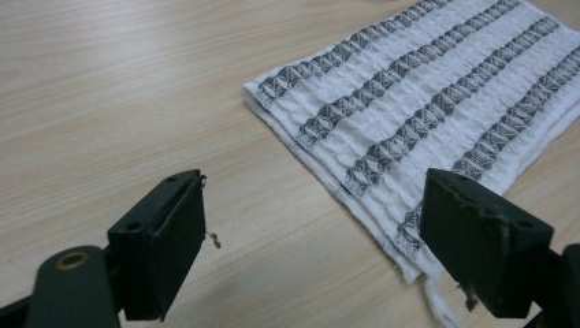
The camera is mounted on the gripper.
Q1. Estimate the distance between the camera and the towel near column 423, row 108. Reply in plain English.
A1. The towel near column 423, row 108 is at a depth of 7.4 inches.

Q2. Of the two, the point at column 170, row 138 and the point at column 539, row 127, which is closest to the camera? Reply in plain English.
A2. Measured from the camera, the closer of the point at column 170, row 138 and the point at column 539, row 127 is the point at column 170, row 138.

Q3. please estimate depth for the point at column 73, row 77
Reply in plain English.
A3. The range from the camera to the point at column 73, row 77 is 6.7 inches.

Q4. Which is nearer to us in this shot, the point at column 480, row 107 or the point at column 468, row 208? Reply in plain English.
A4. Depth-wise, of the point at column 480, row 107 and the point at column 468, row 208, the nearer is the point at column 468, row 208.

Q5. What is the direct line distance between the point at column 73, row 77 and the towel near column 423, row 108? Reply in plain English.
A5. The real-world distance between the point at column 73, row 77 and the towel near column 423, row 108 is approximately 8.3 inches.

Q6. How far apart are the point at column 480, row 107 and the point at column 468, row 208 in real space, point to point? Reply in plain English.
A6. In the real scene, the point at column 480, row 107 and the point at column 468, row 208 are separated by 6.1 inches, point to point.

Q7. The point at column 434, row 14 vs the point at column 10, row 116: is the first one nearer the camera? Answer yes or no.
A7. No.

